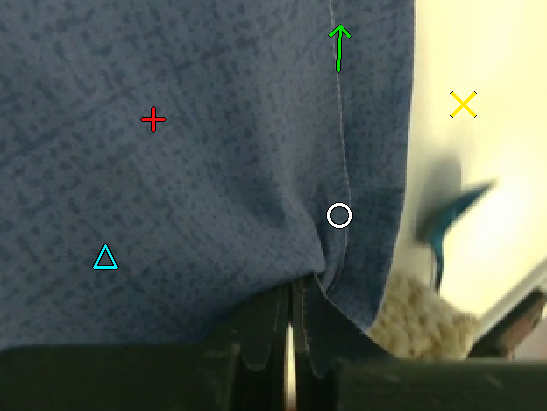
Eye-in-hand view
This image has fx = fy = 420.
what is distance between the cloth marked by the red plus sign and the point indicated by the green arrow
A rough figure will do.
2 inches.
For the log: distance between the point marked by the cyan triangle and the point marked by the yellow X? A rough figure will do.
5 inches.
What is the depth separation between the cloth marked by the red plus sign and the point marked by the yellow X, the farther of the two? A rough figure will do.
3 inches.
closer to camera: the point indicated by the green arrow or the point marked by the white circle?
The point indicated by the green arrow.
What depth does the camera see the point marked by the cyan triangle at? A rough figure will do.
4 inches.
